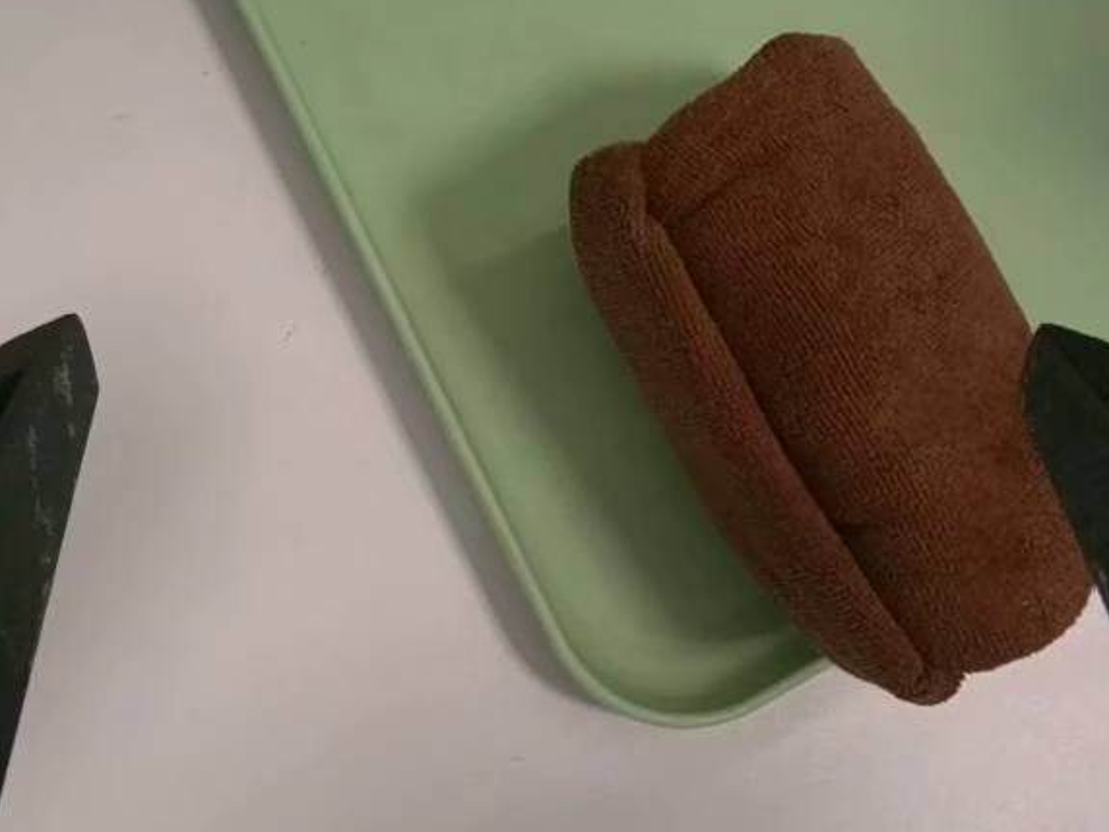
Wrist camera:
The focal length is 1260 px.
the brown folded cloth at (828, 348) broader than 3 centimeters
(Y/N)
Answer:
Y
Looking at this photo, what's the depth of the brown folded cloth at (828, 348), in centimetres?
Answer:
23.1 centimeters
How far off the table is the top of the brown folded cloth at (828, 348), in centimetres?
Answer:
6.4 centimeters
